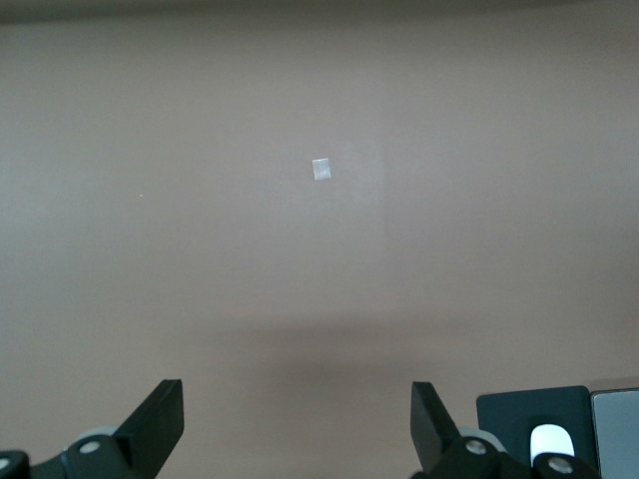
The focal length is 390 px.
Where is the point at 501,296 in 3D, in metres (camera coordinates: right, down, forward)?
(0.262, 0.077, 0.564)

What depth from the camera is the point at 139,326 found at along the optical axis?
596mm

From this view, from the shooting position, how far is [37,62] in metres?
0.597

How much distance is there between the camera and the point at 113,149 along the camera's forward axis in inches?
23.35

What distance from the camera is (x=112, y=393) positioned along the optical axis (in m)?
0.600

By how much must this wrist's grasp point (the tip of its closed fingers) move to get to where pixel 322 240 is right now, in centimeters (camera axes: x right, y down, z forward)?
(1.1, -6.7, 41.3)

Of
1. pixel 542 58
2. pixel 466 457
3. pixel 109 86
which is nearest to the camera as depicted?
pixel 466 457

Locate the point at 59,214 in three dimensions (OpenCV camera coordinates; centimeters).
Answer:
(-41.2, -4.7, 60.0)

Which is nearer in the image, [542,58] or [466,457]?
[466,457]

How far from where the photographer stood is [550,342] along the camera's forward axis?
56.0 cm

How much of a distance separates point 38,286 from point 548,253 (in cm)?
77.9

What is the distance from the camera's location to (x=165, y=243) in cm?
59.1

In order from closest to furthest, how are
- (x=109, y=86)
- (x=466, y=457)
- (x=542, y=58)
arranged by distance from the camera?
1. (x=466, y=457)
2. (x=542, y=58)
3. (x=109, y=86)

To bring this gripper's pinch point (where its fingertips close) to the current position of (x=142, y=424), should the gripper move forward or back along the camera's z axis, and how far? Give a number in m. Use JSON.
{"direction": "back", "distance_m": 0.047}

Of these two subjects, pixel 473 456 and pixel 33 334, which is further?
pixel 33 334

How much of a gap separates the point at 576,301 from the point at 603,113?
27.4cm

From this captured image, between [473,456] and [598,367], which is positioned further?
[598,367]

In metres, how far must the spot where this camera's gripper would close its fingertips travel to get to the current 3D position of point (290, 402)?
0.458

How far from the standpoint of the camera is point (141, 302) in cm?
59.5

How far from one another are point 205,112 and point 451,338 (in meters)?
0.501

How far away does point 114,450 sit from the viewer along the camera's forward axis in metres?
0.104

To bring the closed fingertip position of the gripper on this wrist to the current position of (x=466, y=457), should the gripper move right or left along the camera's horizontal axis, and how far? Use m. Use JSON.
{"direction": "right", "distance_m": 0.048}

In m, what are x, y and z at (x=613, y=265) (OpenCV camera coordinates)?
(0.420, 0.032, 0.553)

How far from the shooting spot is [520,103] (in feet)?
1.822

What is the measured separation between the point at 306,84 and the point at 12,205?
0.497m

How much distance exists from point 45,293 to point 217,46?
1.537ft

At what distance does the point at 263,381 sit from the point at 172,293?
7.60 inches
